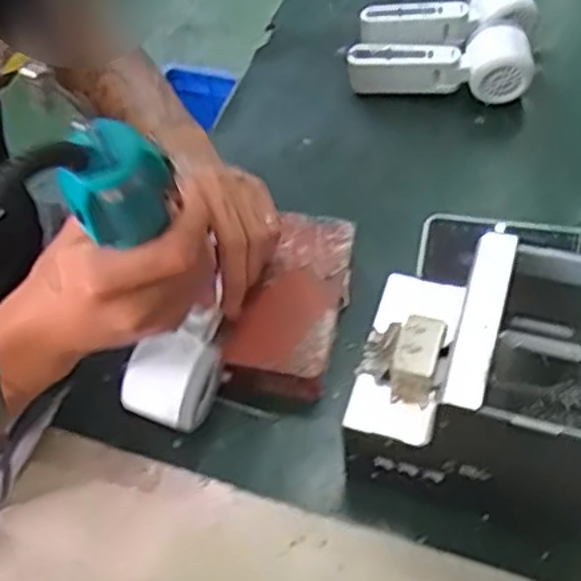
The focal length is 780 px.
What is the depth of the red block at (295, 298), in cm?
60.5
